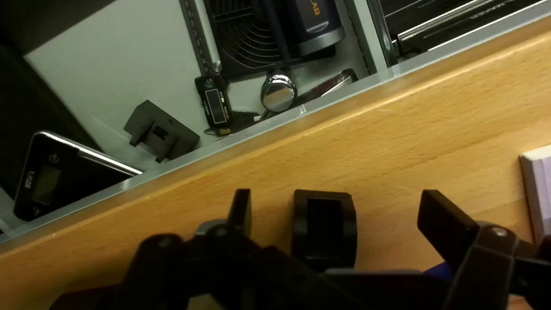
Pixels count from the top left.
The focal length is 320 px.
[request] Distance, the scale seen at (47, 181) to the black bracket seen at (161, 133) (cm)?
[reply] 16.8 cm.
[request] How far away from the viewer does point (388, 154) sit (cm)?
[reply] 23.5 cm.
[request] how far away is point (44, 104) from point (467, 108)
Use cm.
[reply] 43.3 cm.
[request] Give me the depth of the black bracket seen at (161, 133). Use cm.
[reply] 37.3 cm.
